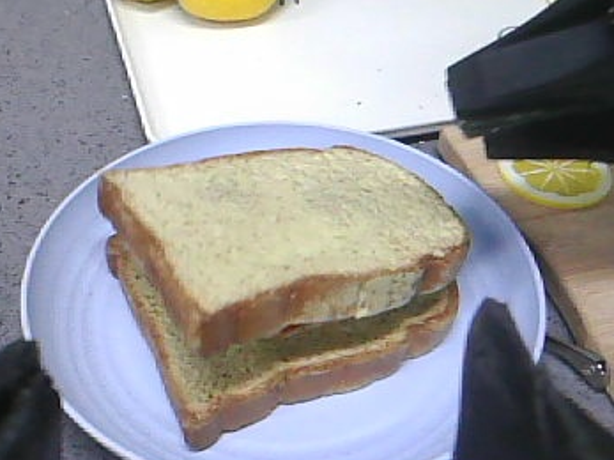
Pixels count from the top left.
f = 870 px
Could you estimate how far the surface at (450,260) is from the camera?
about 36.1 centimeters
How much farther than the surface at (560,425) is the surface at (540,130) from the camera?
about 26.6 centimeters
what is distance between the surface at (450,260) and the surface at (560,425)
about 27.2 centimeters
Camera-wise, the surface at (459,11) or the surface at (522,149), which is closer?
the surface at (522,149)
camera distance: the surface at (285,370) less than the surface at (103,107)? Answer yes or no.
yes
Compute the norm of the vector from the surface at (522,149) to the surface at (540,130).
about 1.2 centimeters
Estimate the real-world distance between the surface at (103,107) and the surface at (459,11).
about 27.0 centimeters
